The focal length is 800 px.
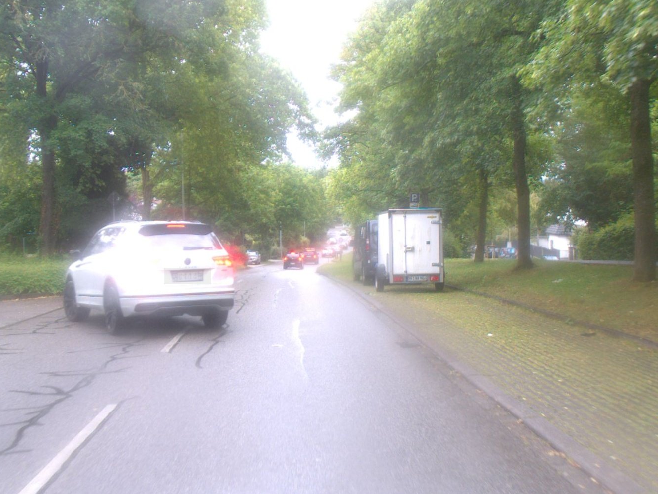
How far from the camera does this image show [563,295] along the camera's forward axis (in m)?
15.2

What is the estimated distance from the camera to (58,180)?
27787mm

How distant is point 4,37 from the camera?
1061 inches

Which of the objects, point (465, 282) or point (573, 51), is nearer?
point (573, 51)

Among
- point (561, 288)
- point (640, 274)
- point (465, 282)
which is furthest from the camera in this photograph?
point (465, 282)

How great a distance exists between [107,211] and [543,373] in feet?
84.8

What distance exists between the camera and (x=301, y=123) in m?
34.9

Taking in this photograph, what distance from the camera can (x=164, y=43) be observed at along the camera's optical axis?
84.6 ft

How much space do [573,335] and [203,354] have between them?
519 centimetres

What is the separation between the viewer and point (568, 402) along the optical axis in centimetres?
712

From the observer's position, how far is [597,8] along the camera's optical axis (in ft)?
22.3

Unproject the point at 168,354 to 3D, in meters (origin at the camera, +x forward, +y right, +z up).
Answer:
(9.84, -1.98, -1.25)

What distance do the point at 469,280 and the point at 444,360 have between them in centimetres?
1290

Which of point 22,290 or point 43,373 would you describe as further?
point 22,290

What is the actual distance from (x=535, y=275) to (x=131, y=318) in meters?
11.8

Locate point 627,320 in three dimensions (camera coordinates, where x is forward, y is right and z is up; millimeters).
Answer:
(11688, 4314, -1005)

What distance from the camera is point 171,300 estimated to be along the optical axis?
36.8ft

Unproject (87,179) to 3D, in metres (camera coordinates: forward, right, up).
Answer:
(30.47, -9.23, 2.45)

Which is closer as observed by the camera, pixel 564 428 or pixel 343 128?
pixel 564 428

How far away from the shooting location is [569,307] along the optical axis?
13.7 metres

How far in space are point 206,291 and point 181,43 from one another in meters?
15.3

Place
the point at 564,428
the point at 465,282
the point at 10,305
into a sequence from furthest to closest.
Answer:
1. the point at 465,282
2. the point at 10,305
3. the point at 564,428

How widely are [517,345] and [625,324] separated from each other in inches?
67.6
